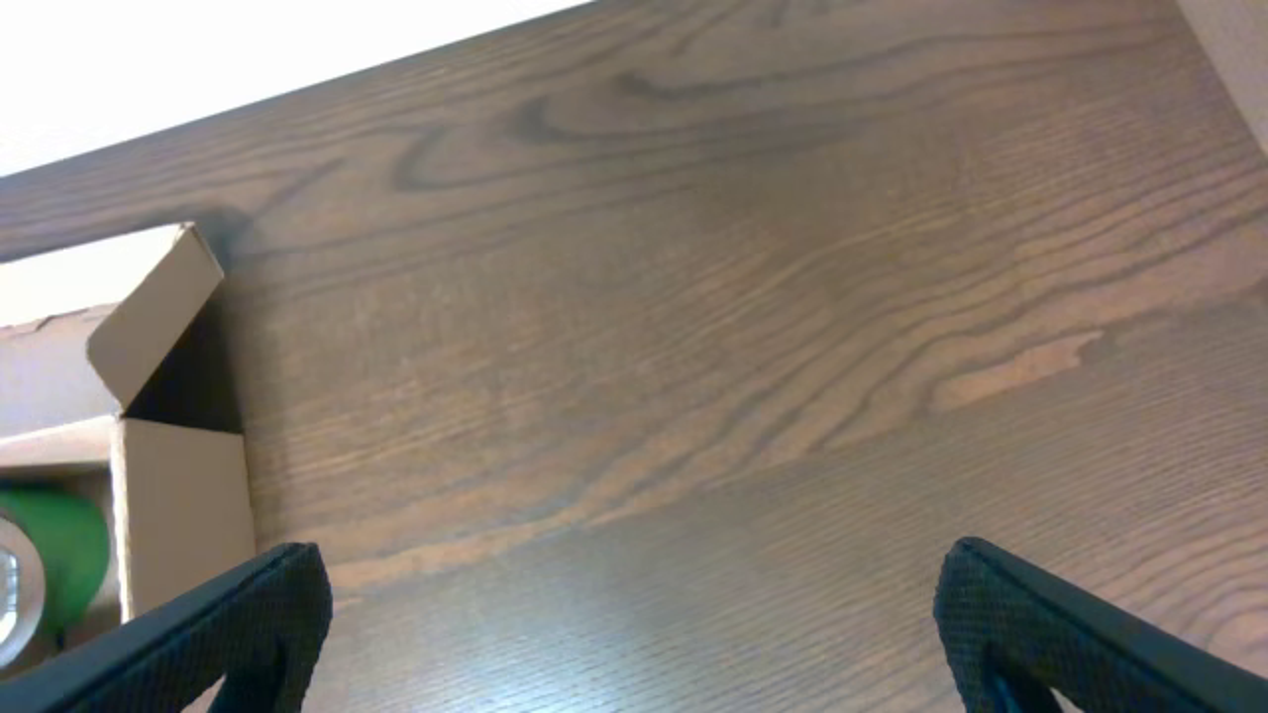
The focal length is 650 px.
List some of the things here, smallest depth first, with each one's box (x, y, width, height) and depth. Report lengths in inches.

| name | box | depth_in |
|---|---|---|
| green cylindrical roll | [0, 487, 111, 145] | 14.3 |
| open cardboard box | [0, 224, 256, 422] | 16.8 |

